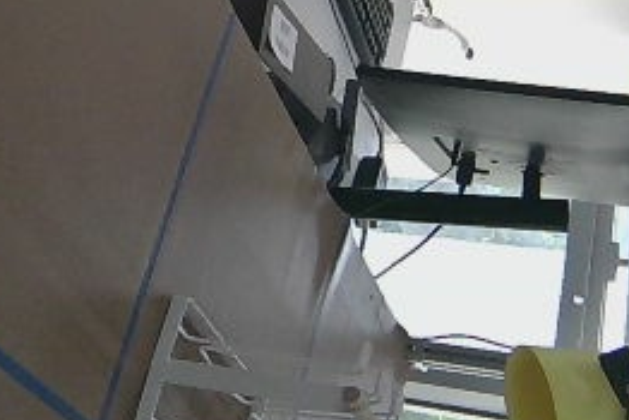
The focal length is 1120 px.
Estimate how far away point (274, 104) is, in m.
1.11
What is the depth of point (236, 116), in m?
1.03
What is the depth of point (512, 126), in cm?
124.0
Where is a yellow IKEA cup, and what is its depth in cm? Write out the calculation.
Pixel: (555, 409)
Opposite edges: (507, 413), (611, 386)
Apparent size = √((611 − 507)² + (413 − 386)²) = 107 px
True size ≈ 7.8 cm
Depth = focal length × true size ÷ apparent size = 1120 × 7.8 ÷ 107 = 81.6 cm
